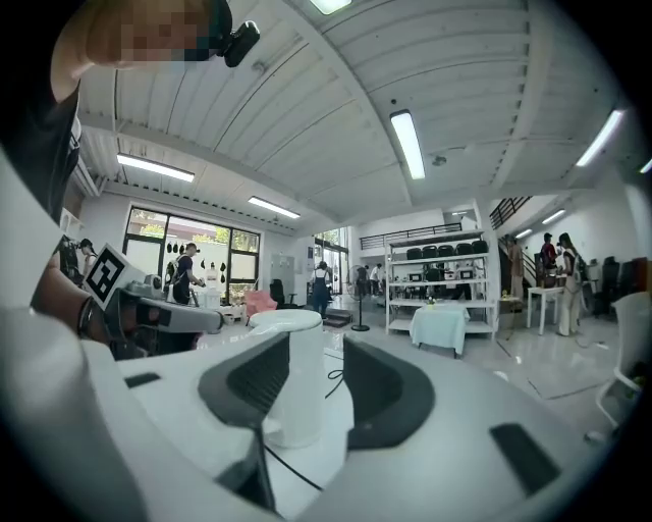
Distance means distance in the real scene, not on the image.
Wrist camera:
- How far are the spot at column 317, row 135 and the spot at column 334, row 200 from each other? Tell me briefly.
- About 1.74 m apart.
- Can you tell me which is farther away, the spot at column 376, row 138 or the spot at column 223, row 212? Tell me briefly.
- The spot at column 223, row 212 lies farther out.
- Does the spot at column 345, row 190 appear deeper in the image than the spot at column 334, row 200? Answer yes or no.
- no
